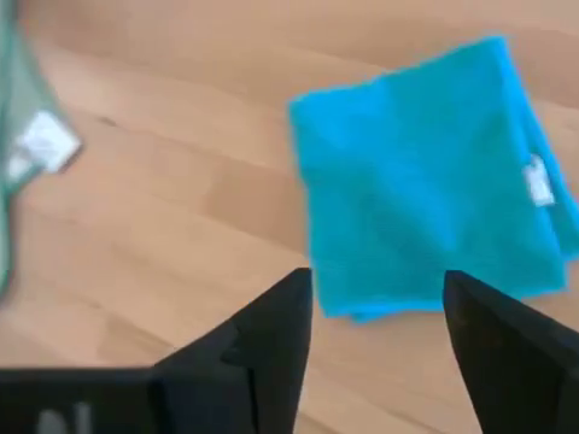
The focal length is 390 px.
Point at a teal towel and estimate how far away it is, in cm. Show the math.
Location: (421, 142)
Edge pixels: (310, 229), (552, 155)
Size in the image = sqrt((552 - 310)^2 + (229 - 155)^2) = 253 px
Physical size: about 15.6 cm
Depth = focal length * physical size / size in the image = 390 * 15.6 / 253 = 24.0 cm
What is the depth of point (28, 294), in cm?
32.3
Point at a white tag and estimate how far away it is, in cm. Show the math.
Location: (48, 140)
Edge pixels: (33, 158), (63, 124)
Size in the image = sqrt((63 - 33)^2 + (158 - 124)^2) = 45 px
Physical size: about 4.1 cm
Depth = focal length * physical size / size in the image = 390 * 4.1 / 45 = 35.5 cm
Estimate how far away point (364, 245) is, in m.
0.250
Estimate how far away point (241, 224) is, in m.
0.283
